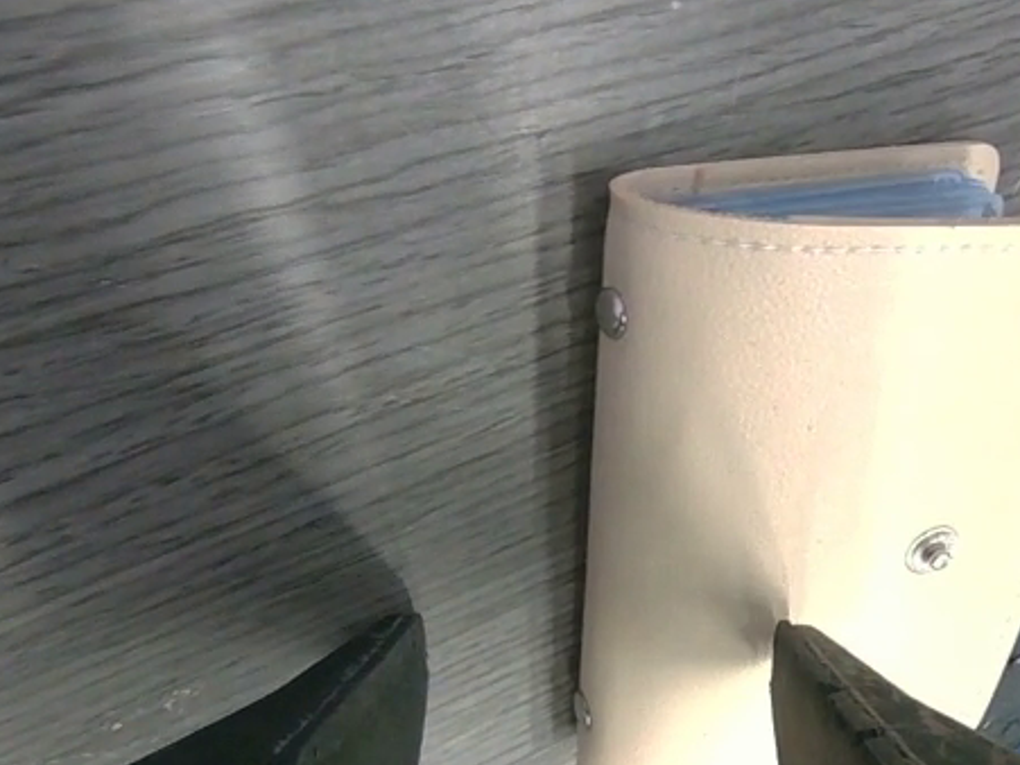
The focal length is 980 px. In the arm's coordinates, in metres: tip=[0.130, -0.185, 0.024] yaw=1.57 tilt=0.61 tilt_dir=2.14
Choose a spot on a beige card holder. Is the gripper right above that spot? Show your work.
Beige card holder: at (867, 372)
Going straight down, the gripper lands at: (542, 585)
Offset right in the picture: about 0.033 m
Offset up in the picture: about 0.043 m
Picture right, in the arm's axes = (cos(yaw), sin(yaw)) = (cos(1.57), sin(1.57)) = (0.001, 1.000)
Picture up, in the arm's axes = (-sin(yaw), cos(yaw)) = (-1.000, 0.001)
Move = offset right * picture right + offset up * picture up = 0.033 * (0.001, 1.000) + 0.043 * (-1.000, 0.001) = (-0.043, 0.033) m
Target = tip + move = (0.130, -0.185) + (-0.043, 0.033) = (0.087, -0.152) m
Distance to move = sqrt((-0.043)^2 + 0.033^2) = 0.054 m
Lined up (within 0.02 m)? 0.054 >= 0.02, so no
